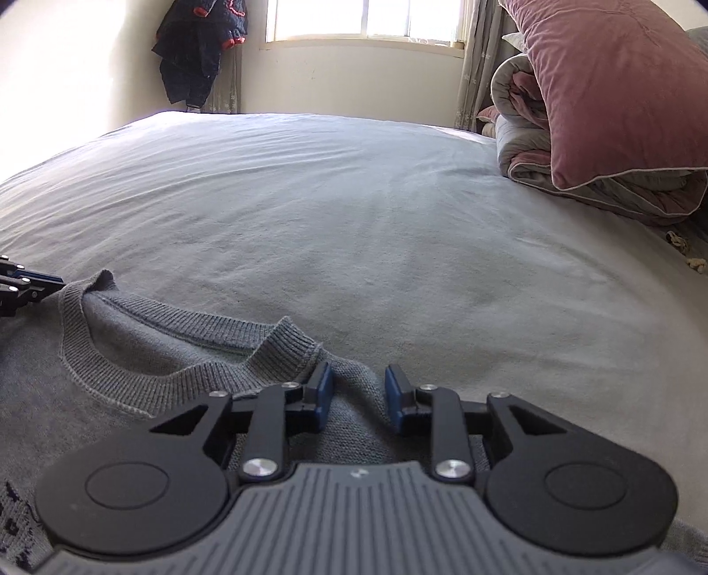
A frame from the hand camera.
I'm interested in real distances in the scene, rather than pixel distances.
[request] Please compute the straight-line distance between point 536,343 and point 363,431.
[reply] 13 cm.
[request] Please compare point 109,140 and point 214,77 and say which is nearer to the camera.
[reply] Point 109,140.
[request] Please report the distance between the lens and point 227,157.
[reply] 52 cm.
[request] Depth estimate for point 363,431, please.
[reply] 12 cm.
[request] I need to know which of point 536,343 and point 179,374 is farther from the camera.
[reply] Point 536,343.
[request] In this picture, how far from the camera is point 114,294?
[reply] 17 cm.
